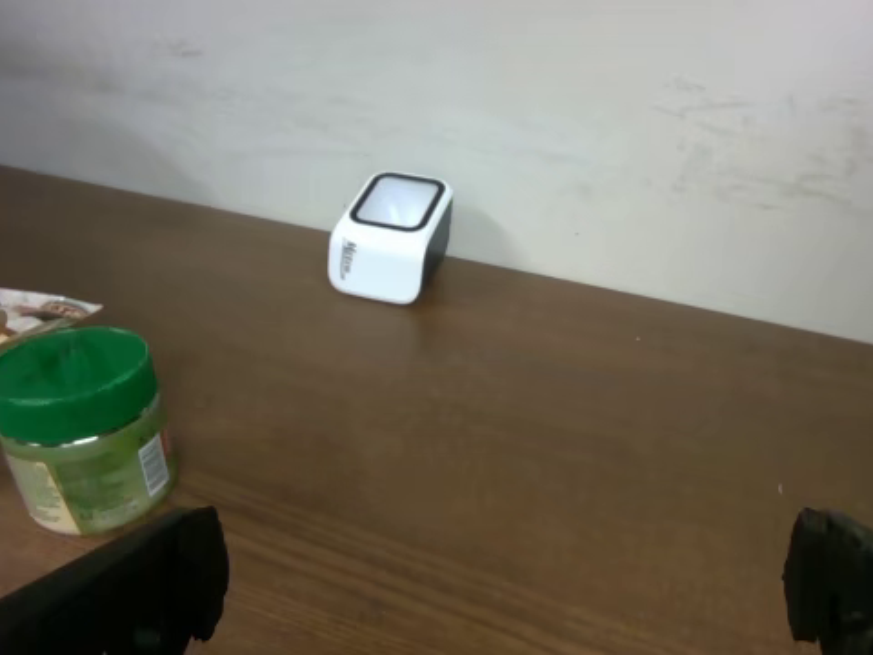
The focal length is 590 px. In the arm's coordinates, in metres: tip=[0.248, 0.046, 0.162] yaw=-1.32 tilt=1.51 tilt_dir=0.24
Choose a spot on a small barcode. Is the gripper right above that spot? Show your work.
Small barcode: at (157, 473)
Going straight down, the gripper lands: below the picture
Error right in the picture ~ -0.162 m
Error up in the picture ~ 0.164 m
Picture right, in the arm's axes = (cos(yaw), sin(yaw)) = (cos(-1.32), sin(-1.32)) = (0.248, -0.969)
Picture up, in the arm's axes = (-sin(yaw), cos(yaw)) = (0.969, 0.248)
Move = error right * picture right + error up * picture up = -0.162 * (0.248, -0.969) + 0.164 * (0.969, 0.248) = (0.119, 0.198) m
Target = tip + move = (0.248, 0.046) + (0.119, 0.198) = (0.367, 0.244) m
Length of the move = sqrt(0.119**2 + 0.198**2) = 0.231 m
Lined up (within 0.02 m)? 0.231 >= 0.02, so no
